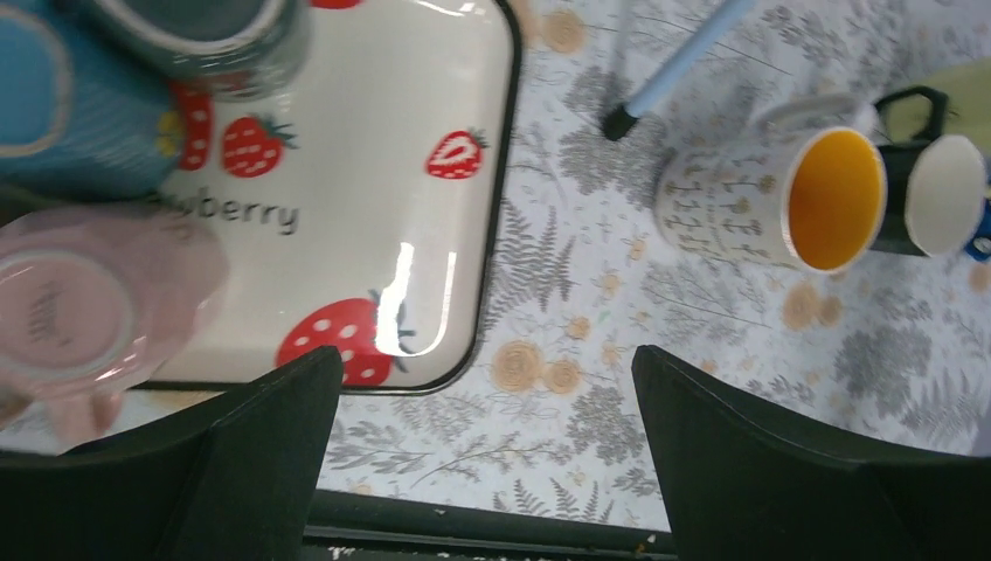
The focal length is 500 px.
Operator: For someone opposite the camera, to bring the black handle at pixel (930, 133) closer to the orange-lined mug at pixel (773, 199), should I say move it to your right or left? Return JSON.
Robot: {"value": "right"}
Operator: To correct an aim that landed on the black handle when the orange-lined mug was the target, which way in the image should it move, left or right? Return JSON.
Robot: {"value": "left"}
